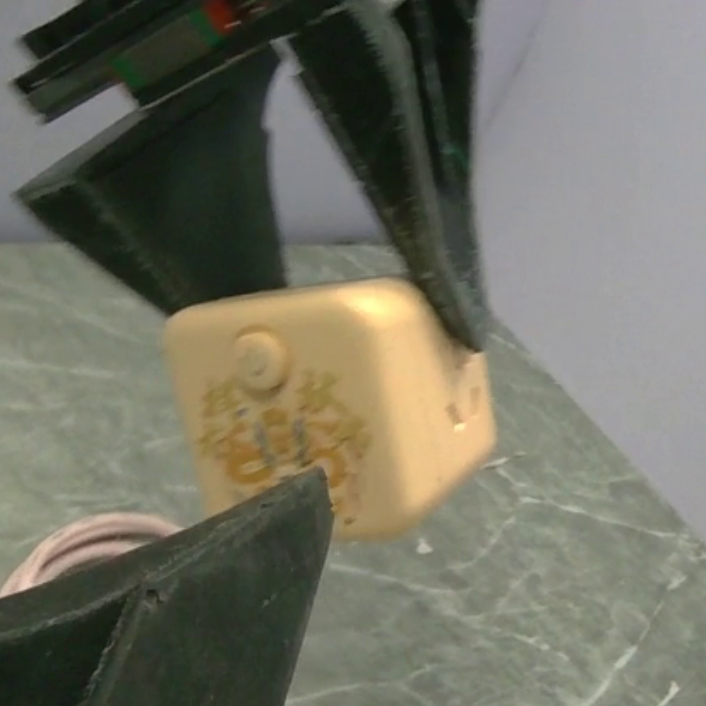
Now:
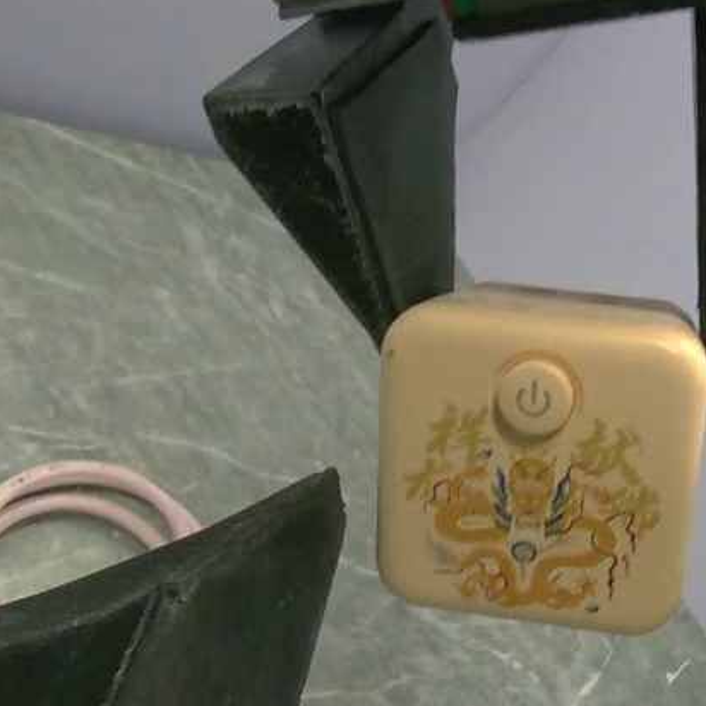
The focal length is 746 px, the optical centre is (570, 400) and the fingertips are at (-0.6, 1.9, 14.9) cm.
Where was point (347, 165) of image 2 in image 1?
[123, 218]
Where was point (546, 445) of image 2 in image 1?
[278, 396]
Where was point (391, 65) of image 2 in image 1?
[166, 136]
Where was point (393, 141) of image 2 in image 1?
[175, 193]
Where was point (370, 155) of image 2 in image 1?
[151, 207]
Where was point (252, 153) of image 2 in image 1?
[61, 224]
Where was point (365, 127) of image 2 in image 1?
[141, 187]
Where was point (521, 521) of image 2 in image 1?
[280, 459]
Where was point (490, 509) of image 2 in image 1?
[257, 454]
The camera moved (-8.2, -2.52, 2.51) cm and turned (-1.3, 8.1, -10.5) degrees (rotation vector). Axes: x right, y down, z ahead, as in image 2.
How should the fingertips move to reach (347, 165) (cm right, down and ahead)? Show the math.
Match in image 1: (123, 218)
Lens distortion: small
Without the rotation = (123, 218) rotated by (1.3, -8.1, 10.5) degrees = (11, 83)
Disparity in x = 11 - 347 = -336 px
Pixels from centre = 11 - 570 = -559 px
Depth = (focal length * move right - pixels from centre * move ahead) / disparity = (746 * (-8.2) - (-559) * 2.51) / (-336) = (-6117.2 - (-1403.09)) / (-336) = -4714.11 / (-336) = 14.0 cm
Right of the camera = (x - centre x) * depth / focal length = (347 - 570) * 14.0 / 746 = -4.2 cm
Down from the camera = (y - centre y) * depth / focal length = (165 - 400) * 14.0 / 746 = -4.4 cm
Offset = (right, down, depth) - fingertips = (-4.2, -4.4, 14.0) - (-0.6, 1.9, 14.9) = (-3.6, -6.3, -0.9) cm
Would the fingertips close on that exact spot? no
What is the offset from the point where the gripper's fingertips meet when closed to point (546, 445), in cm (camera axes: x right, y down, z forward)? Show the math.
Match in image 1: (278, 396)
Lens distortion: small
Without the rotation = (278, 396) rotated by (1.3, -8.1, 10.5) degrees = (156, 311)
Disparity in x = 156 - 546 = -390 px
Pixels from centre = 156 - 570 = -414 px
Depth = (focal length * move right - pixels from centre * move ahead) / disparity = (746 * (-8.2) - (-414) * 2.51) / (-390) = (-6117.2 - (-1039.14)) / (-390) = -5078.06 / (-390) = 13.0 cm
Right of the camera = (x - centre x) * depth / focal length = (546 - 570) * 13.0 / 746 = -0.4 cm
Down from the camera = (y - centre y) * depth / focal length = (445 - 400) * 13.0 / 746 = 0.8 cm
Offset = (right, down, depth) - fingertips = (-0.4, 0.8, 13.0) - (-0.6, 1.9, 14.9) = (0.2, -1.1, -1.9) cm
Would the fingertips close on that exact spot? no
